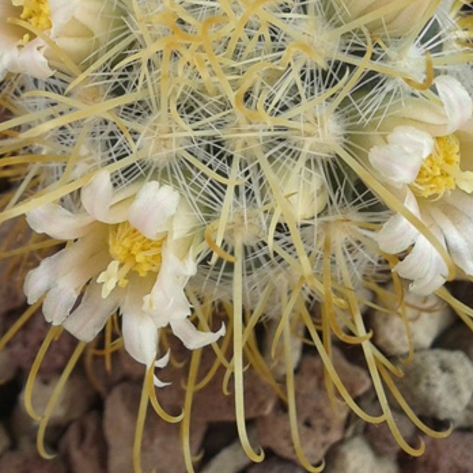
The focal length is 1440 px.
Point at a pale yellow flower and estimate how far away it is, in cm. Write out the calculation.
Location: (451, 180)
Opposite edges: (419, 294), (470, 98)
Span in the image = sqrt((470 - 419)^2 + (294 - 98)^2) = 203 px
Actual span: about 1.4 cm
Depth = focal length * actual span / span in the image = 1440 * 1.4 / 203 = 9.9 cm
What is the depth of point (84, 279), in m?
0.103
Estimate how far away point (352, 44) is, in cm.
10.5
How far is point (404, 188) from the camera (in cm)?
9.8
